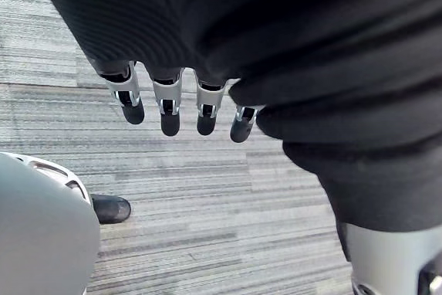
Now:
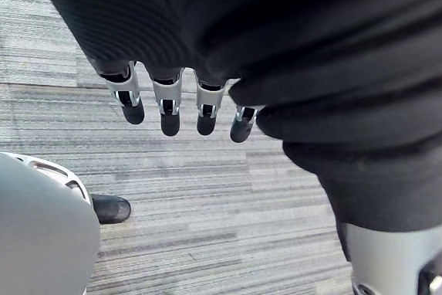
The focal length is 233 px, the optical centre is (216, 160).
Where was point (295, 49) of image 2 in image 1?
on the gripper
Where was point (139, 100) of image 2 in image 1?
on the gripper
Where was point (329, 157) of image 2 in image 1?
on the gripper
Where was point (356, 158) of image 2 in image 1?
on the gripper
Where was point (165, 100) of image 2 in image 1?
on the gripper
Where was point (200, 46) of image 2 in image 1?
on the gripper
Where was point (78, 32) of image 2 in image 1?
on the gripper
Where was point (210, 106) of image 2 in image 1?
on the gripper
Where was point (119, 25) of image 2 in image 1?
on the gripper
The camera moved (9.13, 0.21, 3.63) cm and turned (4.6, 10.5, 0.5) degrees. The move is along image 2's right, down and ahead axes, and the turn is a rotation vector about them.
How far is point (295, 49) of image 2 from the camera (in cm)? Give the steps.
In image 1: it moves with the camera, so can't triangulate
Depth: about 5.3 cm
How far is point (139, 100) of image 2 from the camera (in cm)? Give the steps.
In image 1: it moves with the camera, so can't triangulate
Depth: about 16.1 cm
